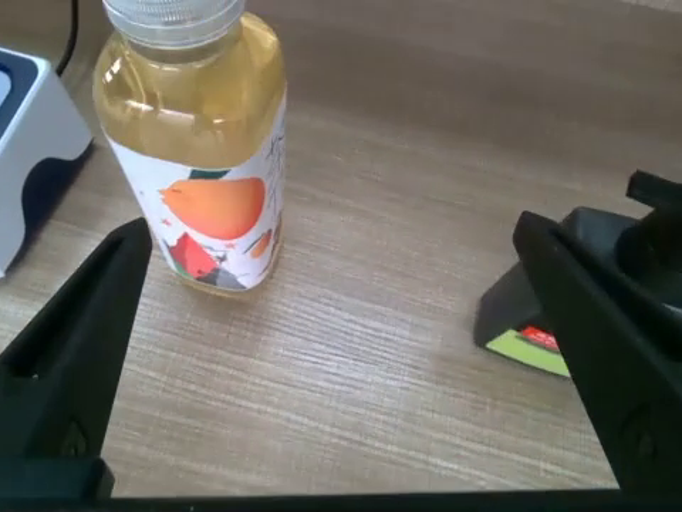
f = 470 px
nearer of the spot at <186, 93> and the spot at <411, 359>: the spot at <186, 93>
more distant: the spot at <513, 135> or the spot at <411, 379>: the spot at <513, 135>
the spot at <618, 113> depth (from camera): 36.4 cm
